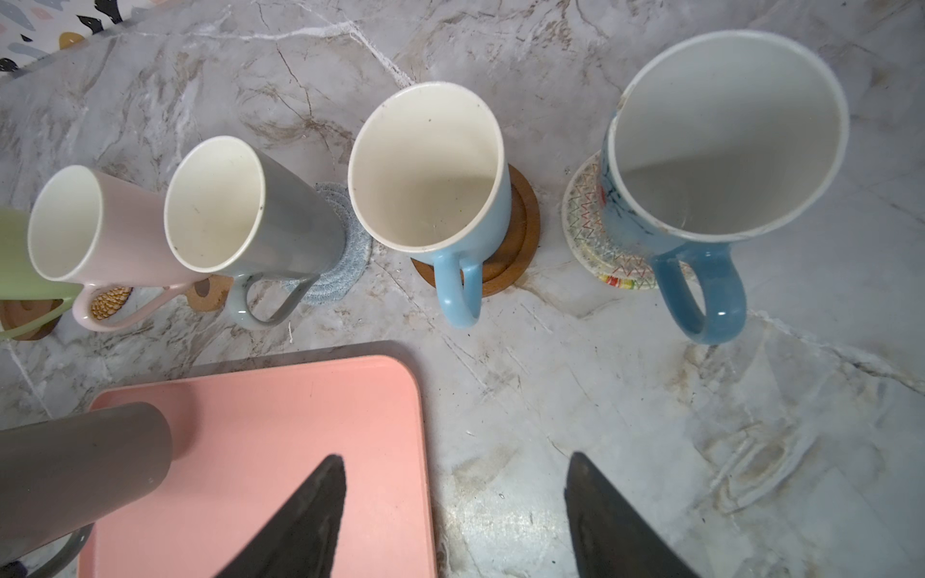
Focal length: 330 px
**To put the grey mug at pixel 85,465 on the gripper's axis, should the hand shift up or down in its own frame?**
down

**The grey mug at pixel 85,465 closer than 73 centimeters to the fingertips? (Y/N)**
Y

